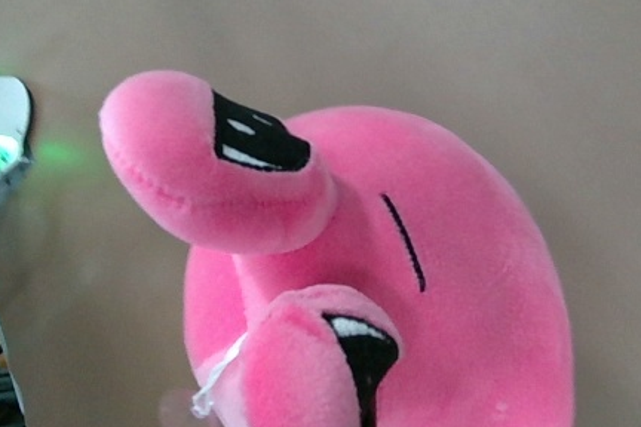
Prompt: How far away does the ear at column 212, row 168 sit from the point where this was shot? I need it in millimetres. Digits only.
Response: 163

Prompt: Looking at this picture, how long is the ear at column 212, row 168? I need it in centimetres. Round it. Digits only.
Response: 7

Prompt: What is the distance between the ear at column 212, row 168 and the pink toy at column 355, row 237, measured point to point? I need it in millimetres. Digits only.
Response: 61

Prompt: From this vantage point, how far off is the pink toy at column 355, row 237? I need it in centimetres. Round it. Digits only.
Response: 20

